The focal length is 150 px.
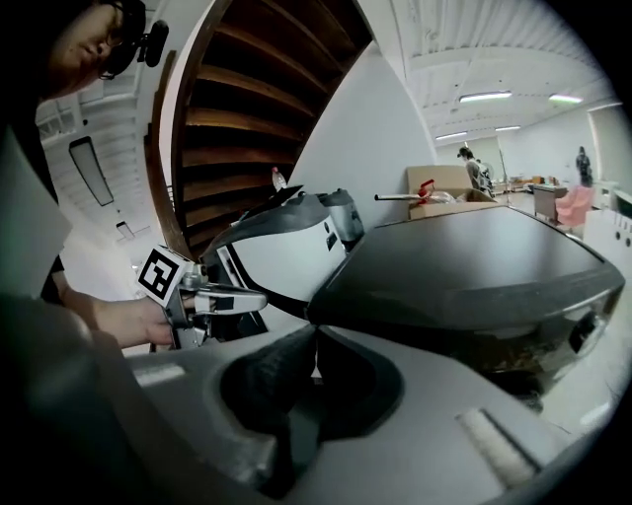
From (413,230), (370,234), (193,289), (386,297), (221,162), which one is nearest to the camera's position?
(193,289)

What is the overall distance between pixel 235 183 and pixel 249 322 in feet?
4.083

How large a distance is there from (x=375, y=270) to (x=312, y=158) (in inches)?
65.75

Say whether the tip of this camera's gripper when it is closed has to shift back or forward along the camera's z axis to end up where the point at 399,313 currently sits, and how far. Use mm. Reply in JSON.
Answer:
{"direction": "forward", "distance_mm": 72}

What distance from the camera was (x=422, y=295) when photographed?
188 millimetres

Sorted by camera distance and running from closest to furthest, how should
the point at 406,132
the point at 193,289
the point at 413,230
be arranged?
the point at 193,289 → the point at 413,230 → the point at 406,132

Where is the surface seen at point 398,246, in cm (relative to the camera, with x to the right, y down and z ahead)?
(22.6, -1.6, 37.9)

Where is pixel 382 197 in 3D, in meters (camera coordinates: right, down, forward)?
(0.375, -0.305, 0.773)

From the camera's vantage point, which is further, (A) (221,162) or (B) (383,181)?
(B) (383,181)

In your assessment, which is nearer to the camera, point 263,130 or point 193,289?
point 193,289

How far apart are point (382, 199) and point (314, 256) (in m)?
0.551

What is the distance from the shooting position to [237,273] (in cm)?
55.4

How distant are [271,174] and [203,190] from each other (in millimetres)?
832

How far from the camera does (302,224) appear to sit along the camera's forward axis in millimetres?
512

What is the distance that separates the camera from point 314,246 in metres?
0.545

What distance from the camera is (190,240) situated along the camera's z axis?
1.235 meters

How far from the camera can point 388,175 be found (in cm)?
130.3

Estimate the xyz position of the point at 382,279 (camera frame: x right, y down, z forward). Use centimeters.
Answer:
(12.7, 5.3, 26.7)

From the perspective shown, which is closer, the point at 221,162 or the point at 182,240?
the point at 221,162

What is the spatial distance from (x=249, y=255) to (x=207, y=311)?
34.5 cm

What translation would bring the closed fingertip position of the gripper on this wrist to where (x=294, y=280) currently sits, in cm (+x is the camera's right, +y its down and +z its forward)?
(-6.7, 4.8, 40.4)

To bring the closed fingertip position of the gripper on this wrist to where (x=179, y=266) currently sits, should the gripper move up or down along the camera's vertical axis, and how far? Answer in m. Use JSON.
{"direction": "up", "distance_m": 0.031}

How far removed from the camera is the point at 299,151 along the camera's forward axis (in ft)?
5.058

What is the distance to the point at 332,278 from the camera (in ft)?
1.124

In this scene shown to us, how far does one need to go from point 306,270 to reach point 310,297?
101mm

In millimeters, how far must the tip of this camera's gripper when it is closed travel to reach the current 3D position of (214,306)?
159

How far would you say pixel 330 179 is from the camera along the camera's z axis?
1579 mm
